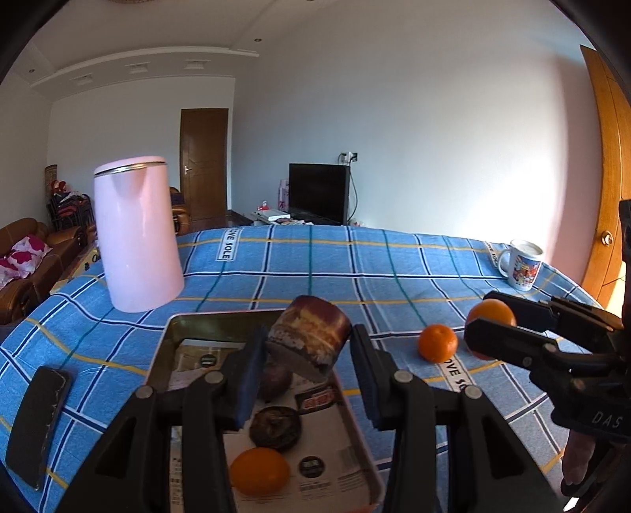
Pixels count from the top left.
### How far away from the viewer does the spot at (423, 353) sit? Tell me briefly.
Estimated at 22.8 cm.

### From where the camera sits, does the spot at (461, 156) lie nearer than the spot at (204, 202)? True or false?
True.

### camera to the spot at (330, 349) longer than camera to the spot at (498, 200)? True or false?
False.

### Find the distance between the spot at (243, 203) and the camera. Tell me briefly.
Close to 377.4 cm.

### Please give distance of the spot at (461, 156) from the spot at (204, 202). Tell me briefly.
About 406.8 cm, straight-line.

